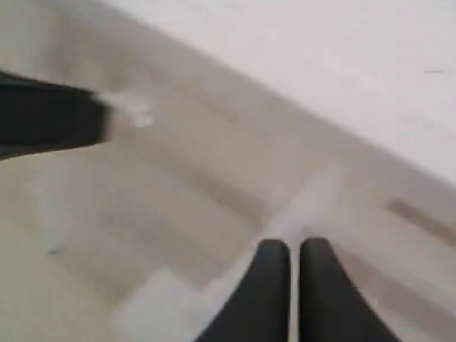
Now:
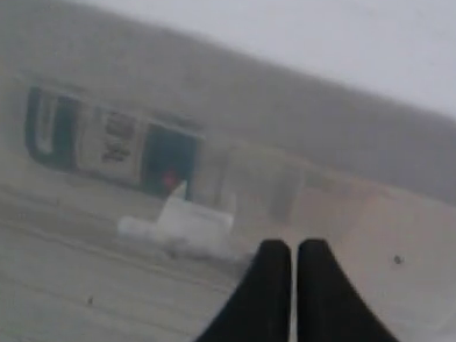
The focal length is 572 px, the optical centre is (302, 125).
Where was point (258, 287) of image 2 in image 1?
on the gripper
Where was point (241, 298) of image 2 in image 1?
on the gripper
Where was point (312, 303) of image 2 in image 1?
on the gripper
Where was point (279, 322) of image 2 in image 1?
on the gripper
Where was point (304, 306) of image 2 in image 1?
on the gripper
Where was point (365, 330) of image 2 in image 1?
on the gripper
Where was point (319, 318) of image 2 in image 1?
on the gripper
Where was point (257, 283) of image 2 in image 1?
on the gripper
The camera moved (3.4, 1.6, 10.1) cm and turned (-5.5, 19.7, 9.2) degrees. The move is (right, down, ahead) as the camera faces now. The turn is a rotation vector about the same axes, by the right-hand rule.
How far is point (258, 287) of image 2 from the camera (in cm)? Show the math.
Match in image 1: it moves with the camera, so can't triangulate
Depth by eye ≈ 9.3 cm
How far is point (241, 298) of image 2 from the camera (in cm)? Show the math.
Match in image 1: it moves with the camera, so can't triangulate
Depth by eye ≈ 9.0 cm
